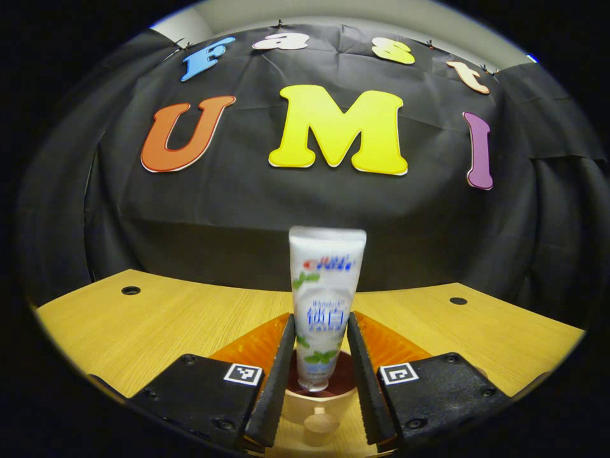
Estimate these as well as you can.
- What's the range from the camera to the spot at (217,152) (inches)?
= 17.5
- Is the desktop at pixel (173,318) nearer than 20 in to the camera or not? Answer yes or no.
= yes
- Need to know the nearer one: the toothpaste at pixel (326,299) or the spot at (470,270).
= toothpaste at pixel (326,299)
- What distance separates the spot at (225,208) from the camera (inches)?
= 17.4
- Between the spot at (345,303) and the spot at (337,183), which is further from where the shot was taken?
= spot at (337,183)
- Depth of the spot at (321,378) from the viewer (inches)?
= 4.9
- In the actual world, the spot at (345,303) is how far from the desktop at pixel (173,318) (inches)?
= 12.6
